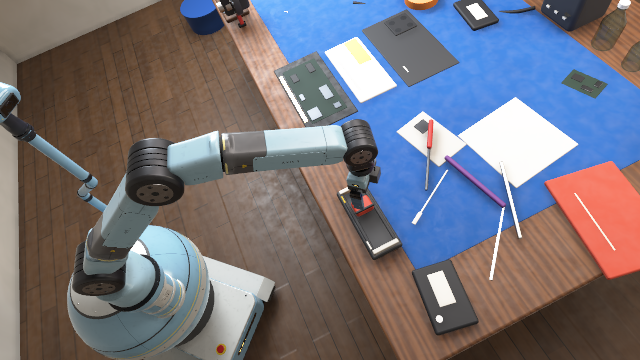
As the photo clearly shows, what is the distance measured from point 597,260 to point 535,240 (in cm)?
16.5

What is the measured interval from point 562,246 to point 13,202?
3.131m

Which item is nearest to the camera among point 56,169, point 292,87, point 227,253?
point 292,87

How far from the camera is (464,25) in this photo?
1723 millimetres

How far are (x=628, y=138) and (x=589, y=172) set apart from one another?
0.208 metres

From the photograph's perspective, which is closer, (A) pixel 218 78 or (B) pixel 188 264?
(B) pixel 188 264

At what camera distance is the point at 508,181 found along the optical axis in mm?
1326

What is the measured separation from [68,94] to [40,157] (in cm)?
60.2

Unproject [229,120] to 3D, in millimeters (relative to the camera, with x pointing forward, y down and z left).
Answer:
(2701, -409, 622)

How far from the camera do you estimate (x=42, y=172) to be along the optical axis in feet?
9.093

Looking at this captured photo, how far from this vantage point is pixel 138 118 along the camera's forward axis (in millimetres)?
2870

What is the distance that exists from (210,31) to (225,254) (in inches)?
75.99

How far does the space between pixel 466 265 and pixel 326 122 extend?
2.465 ft

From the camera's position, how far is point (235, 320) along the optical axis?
1.798 meters

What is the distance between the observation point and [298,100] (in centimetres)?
166.9

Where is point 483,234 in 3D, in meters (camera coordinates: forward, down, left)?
(1.253, 0.174, -0.521)

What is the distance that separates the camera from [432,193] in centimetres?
135.2

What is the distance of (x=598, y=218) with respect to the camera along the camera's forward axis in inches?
47.27

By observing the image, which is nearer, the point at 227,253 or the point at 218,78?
the point at 227,253

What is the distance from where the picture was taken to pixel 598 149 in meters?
1.326

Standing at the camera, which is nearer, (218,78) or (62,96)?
(218,78)

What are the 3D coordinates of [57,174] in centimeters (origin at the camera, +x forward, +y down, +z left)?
(273.6, -3.8, 182.6)

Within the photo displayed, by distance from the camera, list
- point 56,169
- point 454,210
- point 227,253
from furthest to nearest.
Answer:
point 56,169 → point 227,253 → point 454,210
